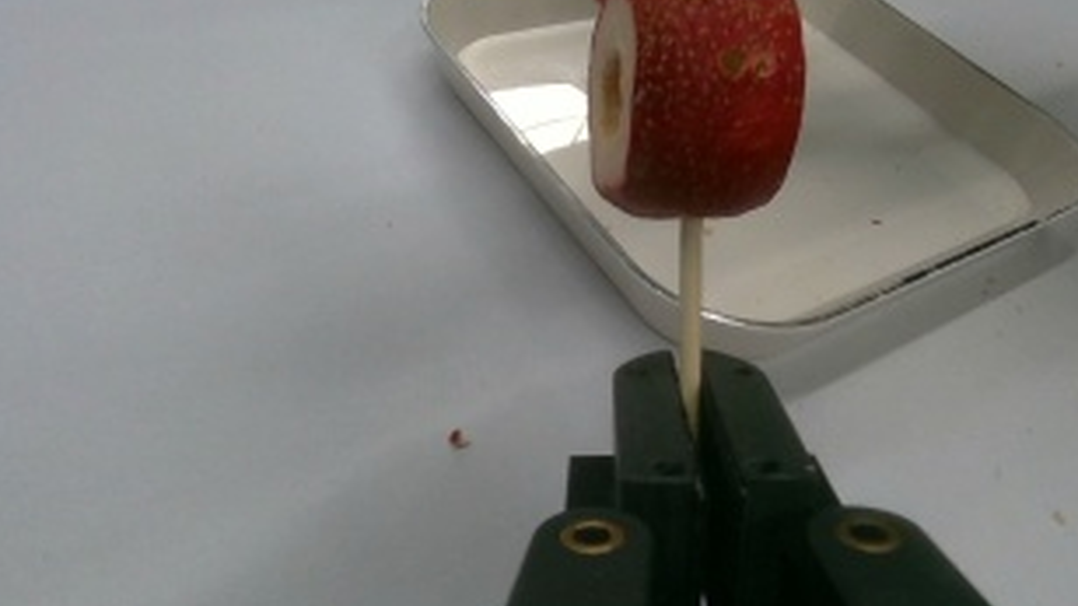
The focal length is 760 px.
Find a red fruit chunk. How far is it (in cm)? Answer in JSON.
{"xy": [698, 36], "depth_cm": 7.7}
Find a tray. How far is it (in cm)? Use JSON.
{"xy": [939, 169], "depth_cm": 22.2}
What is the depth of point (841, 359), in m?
0.172
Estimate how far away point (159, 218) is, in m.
0.167
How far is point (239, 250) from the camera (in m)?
0.165
